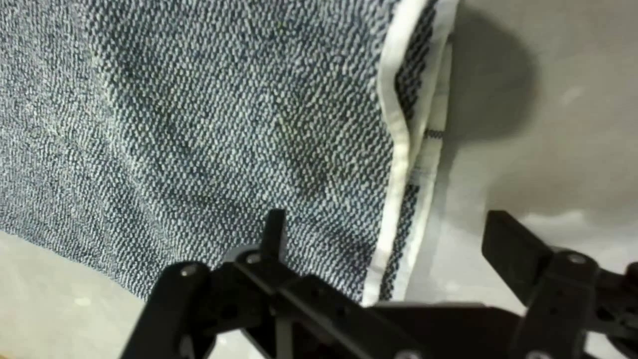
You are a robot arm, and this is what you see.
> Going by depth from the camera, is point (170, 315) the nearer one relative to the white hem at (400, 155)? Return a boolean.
True
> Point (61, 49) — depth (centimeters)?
Approximately 20.1 cm.
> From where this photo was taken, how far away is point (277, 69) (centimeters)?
Approximately 16.6 cm.
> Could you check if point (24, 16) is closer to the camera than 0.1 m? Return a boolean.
False
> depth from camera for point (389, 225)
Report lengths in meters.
Approximately 0.174 m.
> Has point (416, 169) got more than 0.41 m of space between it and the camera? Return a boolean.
False
